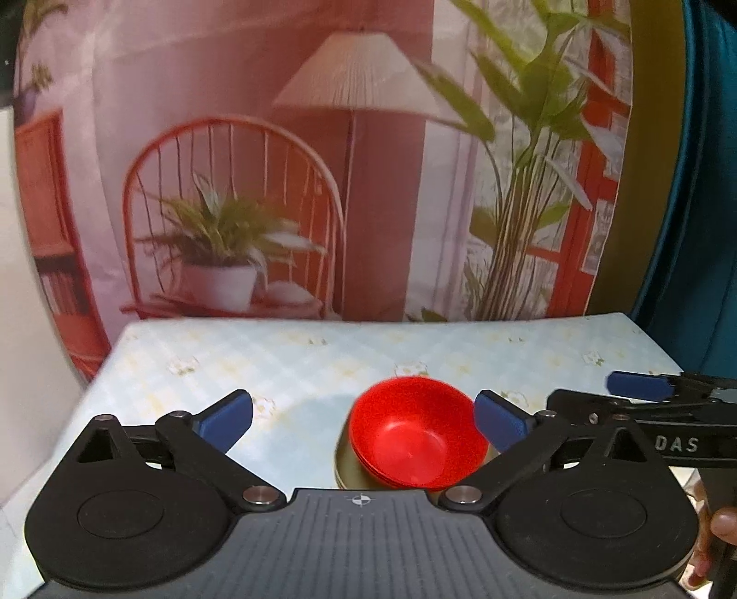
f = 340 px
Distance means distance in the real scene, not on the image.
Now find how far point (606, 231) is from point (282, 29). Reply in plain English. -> approx 62.8 centimeters
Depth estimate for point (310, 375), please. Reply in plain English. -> The camera is 41.0 centimeters from point (310, 375).
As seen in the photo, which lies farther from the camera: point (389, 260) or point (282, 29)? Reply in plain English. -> It's point (389, 260).
